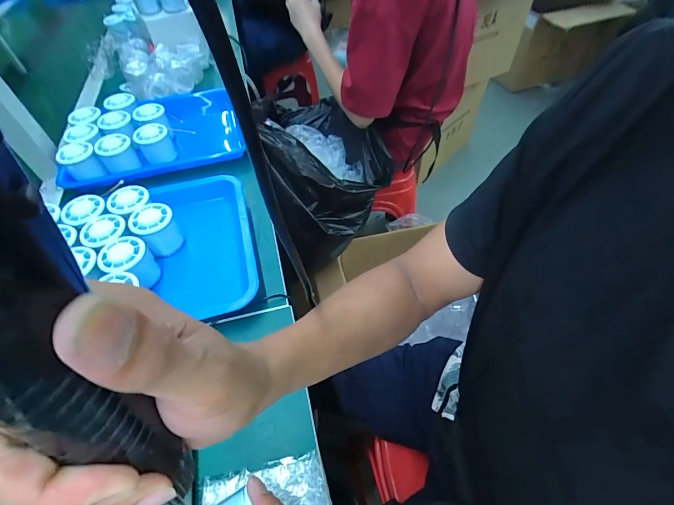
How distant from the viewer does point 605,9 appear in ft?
6.17

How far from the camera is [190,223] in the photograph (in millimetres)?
571

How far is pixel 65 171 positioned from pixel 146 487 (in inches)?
24.95

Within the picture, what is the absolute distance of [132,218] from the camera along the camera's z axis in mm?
480

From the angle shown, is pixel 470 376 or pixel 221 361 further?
pixel 470 376

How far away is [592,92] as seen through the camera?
0.22m

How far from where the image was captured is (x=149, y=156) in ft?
2.04

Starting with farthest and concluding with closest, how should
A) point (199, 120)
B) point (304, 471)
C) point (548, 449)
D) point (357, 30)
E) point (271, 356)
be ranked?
1. point (199, 120)
2. point (357, 30)
3. point (304, 471)
4. point (548, 449)
5. point (271, 356)

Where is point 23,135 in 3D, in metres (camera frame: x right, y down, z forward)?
(-0.499, -0.186, 0.550)

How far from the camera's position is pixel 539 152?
0.25m

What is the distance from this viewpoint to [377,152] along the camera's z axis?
86.5cm

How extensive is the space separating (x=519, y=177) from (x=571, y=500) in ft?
0.72

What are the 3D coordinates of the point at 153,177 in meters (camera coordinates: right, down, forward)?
(-0.336, -0.137, 0.634)

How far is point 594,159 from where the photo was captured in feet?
0.71

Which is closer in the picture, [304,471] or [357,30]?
[304,471]

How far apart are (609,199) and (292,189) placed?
0.61m

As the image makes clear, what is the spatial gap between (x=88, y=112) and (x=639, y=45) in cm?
80.2

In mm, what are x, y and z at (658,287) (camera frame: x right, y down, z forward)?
(164, 18, 176)

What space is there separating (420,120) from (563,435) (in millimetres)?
768

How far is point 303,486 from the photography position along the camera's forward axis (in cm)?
33.4

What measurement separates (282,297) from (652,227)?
0.37m

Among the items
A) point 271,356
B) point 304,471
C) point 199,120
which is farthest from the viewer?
point 199,120

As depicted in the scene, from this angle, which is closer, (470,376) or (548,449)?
(548,449)
